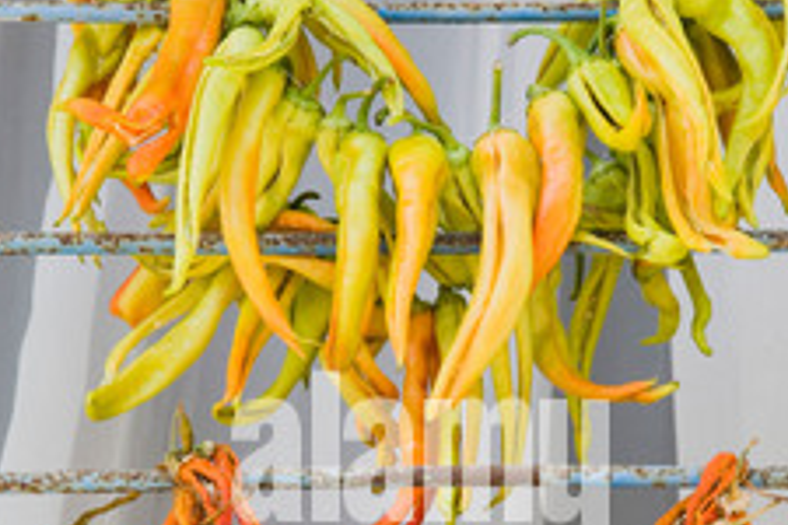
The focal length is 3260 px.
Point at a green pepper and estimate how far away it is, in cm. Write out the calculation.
Position in the image: (208, 141)
Edges: (173, 288), (236, 29)
Size in the image = sqrt((236 - 173)^2 + (288 - 29)^2) = 267 px
True size: about 13.6 cm
Depth = focal length * true size / size in the image = 3260 * 13.6 / 267 = 166.1 cm
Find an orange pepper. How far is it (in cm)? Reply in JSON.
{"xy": [415, 456], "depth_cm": 168.0}
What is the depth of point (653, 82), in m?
1.671
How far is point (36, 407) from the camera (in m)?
2.029
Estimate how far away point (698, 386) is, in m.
2.024
